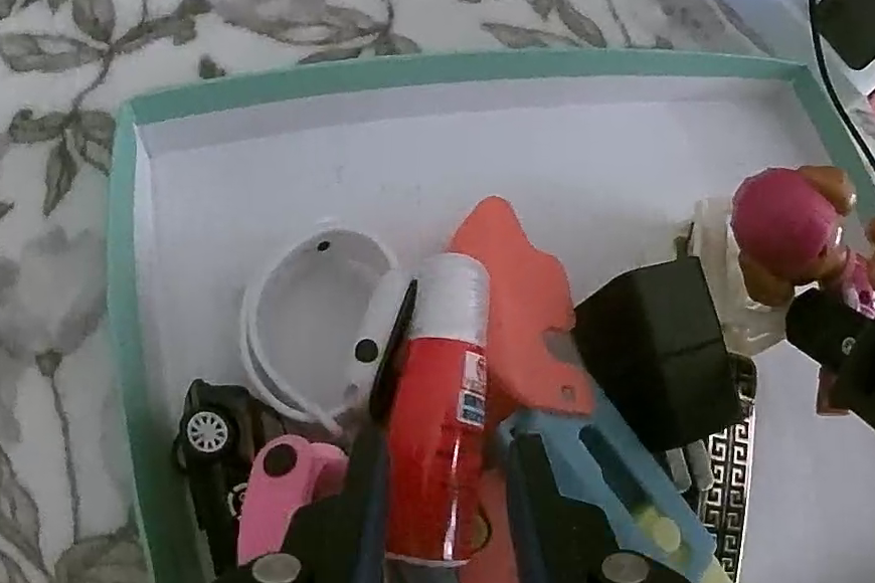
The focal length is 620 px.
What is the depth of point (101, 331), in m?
0.172
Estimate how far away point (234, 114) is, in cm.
18.9
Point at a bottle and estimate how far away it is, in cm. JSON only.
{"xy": [441, 405], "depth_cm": 14.2}
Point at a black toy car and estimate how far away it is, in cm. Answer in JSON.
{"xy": [222, 428], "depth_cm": 13.7}
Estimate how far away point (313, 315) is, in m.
0.184
